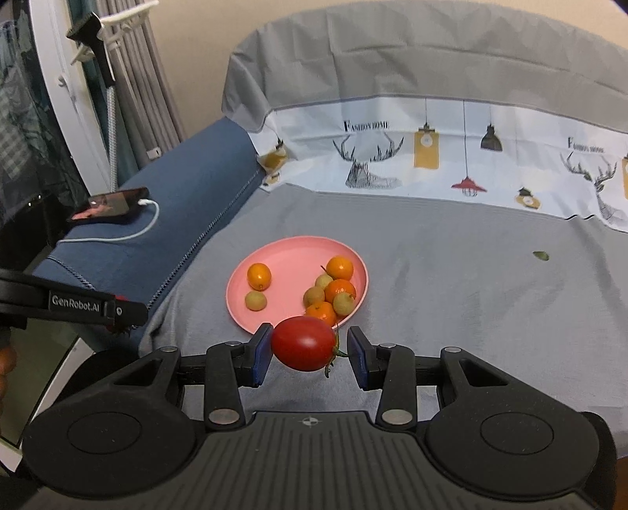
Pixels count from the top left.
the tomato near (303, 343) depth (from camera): 5.1 in.
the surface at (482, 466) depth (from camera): 1.5 in.
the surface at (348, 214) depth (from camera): 21.7 in.
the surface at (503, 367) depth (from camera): 10.7 in.
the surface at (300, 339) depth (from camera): 5.1 in.
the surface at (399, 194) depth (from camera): 22.7 in.
